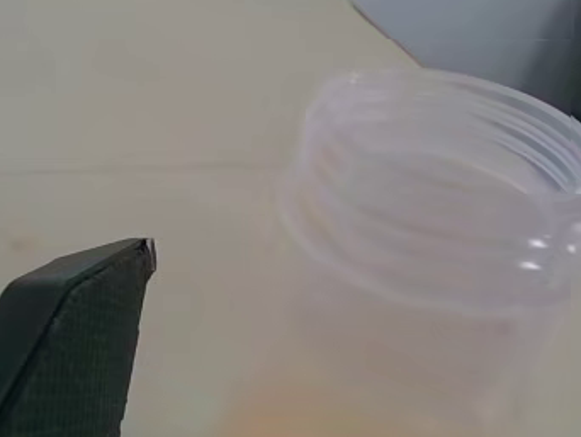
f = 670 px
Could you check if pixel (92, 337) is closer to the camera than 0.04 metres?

No

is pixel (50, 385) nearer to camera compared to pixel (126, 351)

Yes

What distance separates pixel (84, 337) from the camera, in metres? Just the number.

0.076

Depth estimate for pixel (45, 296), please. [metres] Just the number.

0.075

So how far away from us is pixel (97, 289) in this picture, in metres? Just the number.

0.081

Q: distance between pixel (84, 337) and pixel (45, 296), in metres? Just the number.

0.006

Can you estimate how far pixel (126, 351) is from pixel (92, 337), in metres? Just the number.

0.013

